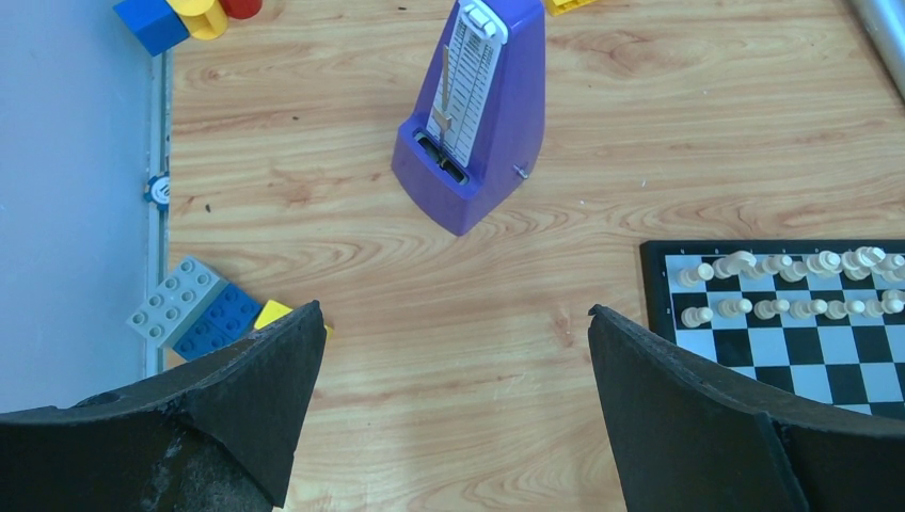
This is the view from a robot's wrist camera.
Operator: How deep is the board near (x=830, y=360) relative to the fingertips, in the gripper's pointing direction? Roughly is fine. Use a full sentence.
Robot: Looking down the gripper's axis, the fingertips are behind the board near (x=830, y=360) by 10 cm.
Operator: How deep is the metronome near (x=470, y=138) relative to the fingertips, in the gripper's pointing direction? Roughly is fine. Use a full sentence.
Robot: Looking down the gripper's axis, the fingertips are behind the metronome near (x=470, y=138) by 18 cm.
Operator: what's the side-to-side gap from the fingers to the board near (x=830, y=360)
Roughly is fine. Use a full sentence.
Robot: The horizontal offset in the image from the tool tip to the board near (x=830, y=360) is 31 cm right.
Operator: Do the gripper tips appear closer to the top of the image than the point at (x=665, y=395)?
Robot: Yes.
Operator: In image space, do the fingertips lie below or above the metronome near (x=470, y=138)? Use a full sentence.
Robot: In the photo, the fingertips are below the metronome near (x=470, y=138).
